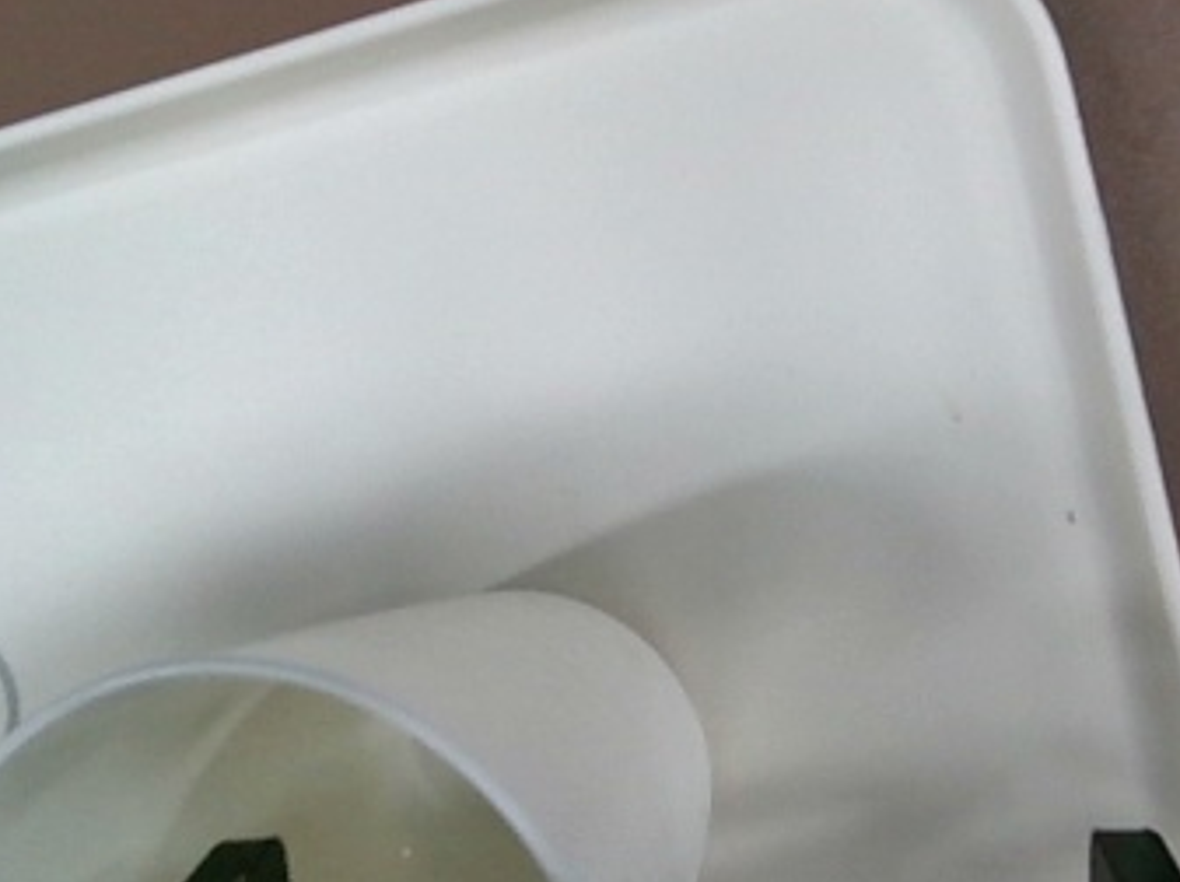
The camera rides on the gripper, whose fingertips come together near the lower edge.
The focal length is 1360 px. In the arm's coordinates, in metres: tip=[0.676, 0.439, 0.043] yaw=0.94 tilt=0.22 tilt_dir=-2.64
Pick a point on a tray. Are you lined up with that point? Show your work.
Tray: pixel (702, 218)
Going straight down, the gripper lands at: (689, 855)
Error right in the image ≈ -0.008 m
Error up in the image ≈ 0.080 m
Image right, in the arm's axes = (cos(yaw), sin(yaw)) = (cos(0.94), sin(0.94)) = (0.590, 0.808)
Image up, in the arm's axes = (-sin(yaw), cos(yaw)) = (-0.808, 0.590)
Move = error right · image right + error up · image up = -0.008 · (0.590, 0.808) + 0.080 · (-0.808, 0.590) = (-0.069, 0.041) m
New position = tip + move = (0.676, 0.439) + (-0.069, 0.041) = (0.607, 0.480) m
Length of the move = √((-0.069)² + 0.041²) = 0.080 m
Lined up (within 0.02 m)? 0.080 ≥ 0.02, so no
